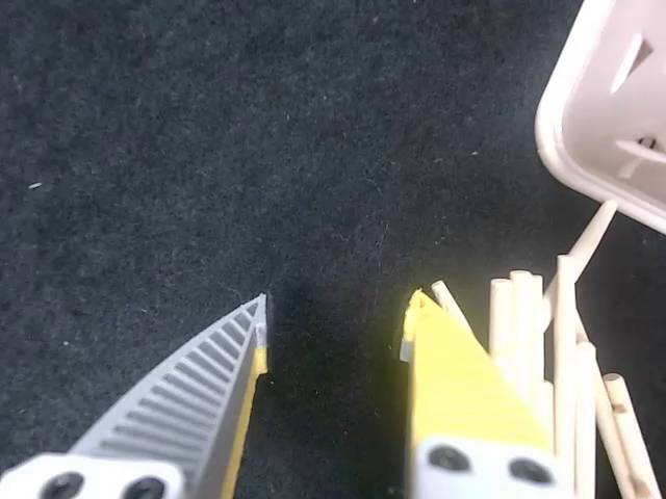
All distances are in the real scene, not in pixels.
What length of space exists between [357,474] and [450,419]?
0.214 ft

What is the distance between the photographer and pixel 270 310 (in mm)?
133

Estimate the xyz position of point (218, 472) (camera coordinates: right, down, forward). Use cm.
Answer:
(-1.8, 4.1, 8.4)

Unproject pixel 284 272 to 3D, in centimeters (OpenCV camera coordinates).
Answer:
(-1.0, 0.8, 13.3)

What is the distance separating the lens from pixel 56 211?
12.6 centimetres

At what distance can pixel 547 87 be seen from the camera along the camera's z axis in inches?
5.45

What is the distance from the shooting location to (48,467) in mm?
72

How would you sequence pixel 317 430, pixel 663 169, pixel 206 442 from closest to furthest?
pixel 206 442
pixel 663 169
pixel 317 430

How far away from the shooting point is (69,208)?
0.414ft

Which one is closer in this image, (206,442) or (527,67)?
(206,442)

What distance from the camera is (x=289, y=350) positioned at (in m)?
0.135

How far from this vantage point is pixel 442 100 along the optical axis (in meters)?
0.136

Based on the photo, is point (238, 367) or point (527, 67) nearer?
point (238, 367)

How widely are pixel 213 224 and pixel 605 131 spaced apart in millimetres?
108

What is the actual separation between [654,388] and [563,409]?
0.155 feet

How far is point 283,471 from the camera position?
0.449ft

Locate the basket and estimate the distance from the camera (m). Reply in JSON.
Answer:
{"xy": [609, 115], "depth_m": 0.125}
